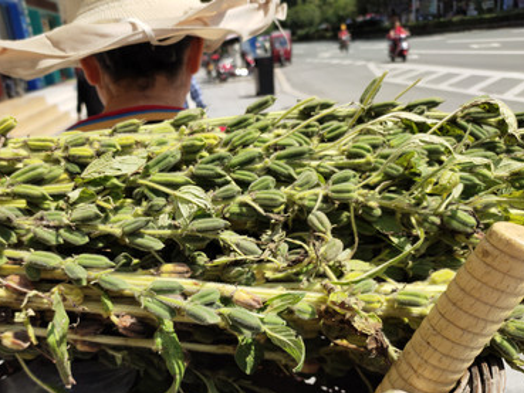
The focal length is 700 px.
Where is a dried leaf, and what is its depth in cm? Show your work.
Location: (60, 339)
Edge pixels: (54, 292), (67, 388)
Apparent size = √((67 - 54)² + (388 - 292)²) = 97 px
Real size ≈ 7.6 cm
Depth = focal length · real size / apparent size = 700 · 7.6 / 97 = 54.8 cm
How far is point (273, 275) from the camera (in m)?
0.59
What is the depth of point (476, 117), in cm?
67.0
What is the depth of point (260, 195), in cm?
58.8
